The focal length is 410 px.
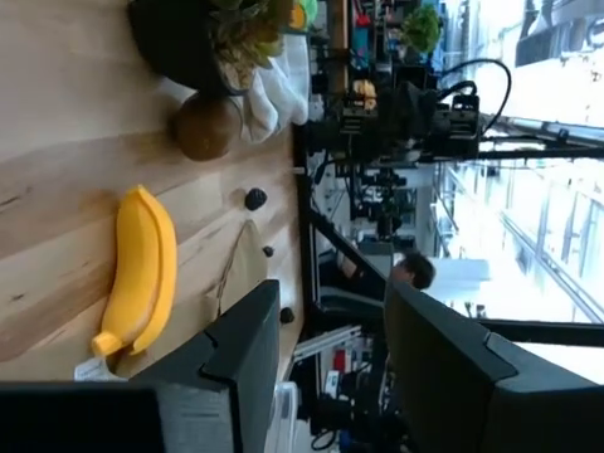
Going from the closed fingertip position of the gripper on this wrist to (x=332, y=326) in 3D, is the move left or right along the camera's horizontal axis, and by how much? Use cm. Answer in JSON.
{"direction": "right", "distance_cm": 5.2}

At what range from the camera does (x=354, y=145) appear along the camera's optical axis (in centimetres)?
69.0

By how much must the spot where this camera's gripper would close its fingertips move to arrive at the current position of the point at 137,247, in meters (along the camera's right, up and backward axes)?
(-0.106, 0.008, -0.128)

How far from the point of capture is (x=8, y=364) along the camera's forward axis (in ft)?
0.565

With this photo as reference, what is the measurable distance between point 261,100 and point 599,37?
4.052 metres

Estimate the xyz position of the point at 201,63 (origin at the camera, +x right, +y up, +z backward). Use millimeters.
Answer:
(-62, 100, -251)

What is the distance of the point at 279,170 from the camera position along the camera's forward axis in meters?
0.620

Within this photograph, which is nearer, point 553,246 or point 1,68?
point 1,68

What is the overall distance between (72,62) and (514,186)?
4.615 metres

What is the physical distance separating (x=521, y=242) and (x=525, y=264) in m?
0.234

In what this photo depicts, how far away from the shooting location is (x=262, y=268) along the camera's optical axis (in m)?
0.522

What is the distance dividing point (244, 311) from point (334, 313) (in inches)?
29.97

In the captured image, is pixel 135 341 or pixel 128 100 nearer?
pixel 135 341

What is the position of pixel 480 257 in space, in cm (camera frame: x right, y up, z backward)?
(174.5, -30.3, -398.4)

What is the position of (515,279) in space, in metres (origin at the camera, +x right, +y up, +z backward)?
(1.985, -0.499, -3.774)

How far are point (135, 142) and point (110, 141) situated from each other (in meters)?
0.025

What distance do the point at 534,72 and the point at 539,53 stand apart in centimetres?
16.8

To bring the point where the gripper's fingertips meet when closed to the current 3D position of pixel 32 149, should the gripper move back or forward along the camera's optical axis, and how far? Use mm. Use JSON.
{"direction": "forward", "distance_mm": 75}

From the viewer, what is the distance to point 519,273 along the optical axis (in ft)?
12.463

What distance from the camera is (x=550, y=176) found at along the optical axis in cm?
376.4

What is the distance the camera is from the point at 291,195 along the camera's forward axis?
70.1cm

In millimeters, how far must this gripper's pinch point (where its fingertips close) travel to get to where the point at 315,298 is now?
731

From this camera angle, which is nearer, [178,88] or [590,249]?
[178,88]

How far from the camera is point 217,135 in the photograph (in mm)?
296

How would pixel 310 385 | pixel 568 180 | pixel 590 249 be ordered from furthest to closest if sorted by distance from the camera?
pixel 568 180, pixel 590 249, pixel 310 385

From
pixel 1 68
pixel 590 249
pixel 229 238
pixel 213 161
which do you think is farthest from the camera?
pixel 590 249

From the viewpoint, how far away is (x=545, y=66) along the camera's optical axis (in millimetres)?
3787
